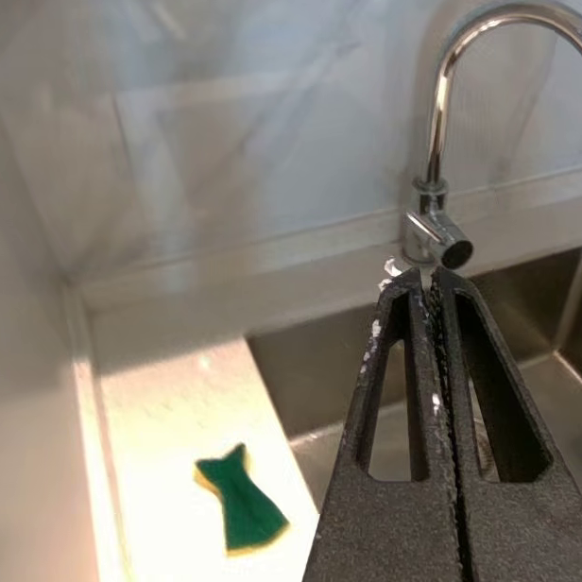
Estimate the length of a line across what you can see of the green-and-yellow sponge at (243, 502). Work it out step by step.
Real span ≈ 8.7 cm
Endpoints: (225, 455), (261, 545)
Span in pixels = √((261 − 225)² + (545 − 455)²) = 97 px
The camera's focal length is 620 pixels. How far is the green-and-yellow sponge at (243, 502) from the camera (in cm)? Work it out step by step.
Depth = focal length × real span / span in pixels = 620 × 8.7 / 97 = 55.6 cm
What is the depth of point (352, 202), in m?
0.783
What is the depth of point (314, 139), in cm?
71.0
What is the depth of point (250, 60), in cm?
63.7
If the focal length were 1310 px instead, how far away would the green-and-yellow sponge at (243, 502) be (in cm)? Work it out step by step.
Depth = focal length × real span / span in pixels = 1310 × 8.7 / 97 = 117.5 cm
